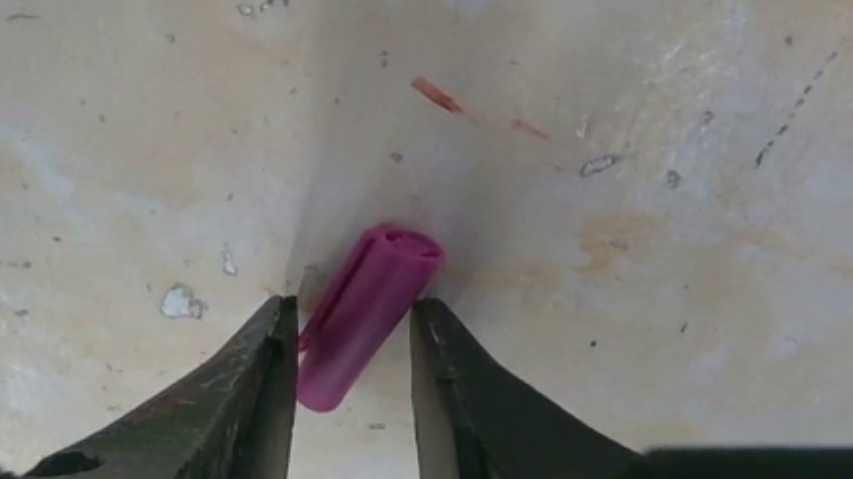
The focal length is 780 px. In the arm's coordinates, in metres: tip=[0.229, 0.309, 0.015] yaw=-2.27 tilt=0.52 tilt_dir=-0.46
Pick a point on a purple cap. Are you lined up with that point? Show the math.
Purple cap: at (366, 301)
Going straight down, the gripper lands at: (356, 312)
Error right in the picture ≈ 0.003 m
Error up in the picture ≈ 0.005 m
Picture right, in the arm's axes = (cos(yaw), sin(yaw)) = (cos(-2.27), sin(-2.27)) = (-0.644, -0.765)
Picture up, in the arm's axes = (-sin(yaw), cos(yaw)) = (0.765, -0.644)
Move = error right · picture right + error up · picture up = 0.003 · (-0.644, -0.765) + 0.005 · (0.765, -0.644) = (0.002, -0.006) m
Goal = tip + move = (0.229, 0.309) + (0.002, -0.006) = (0.231, 0.303) m
Distance to move = √(0.002² + (-0.006)²) = 0.006 m
Lined up (within 0.02 m)? 0.006 < 0.02, so yes
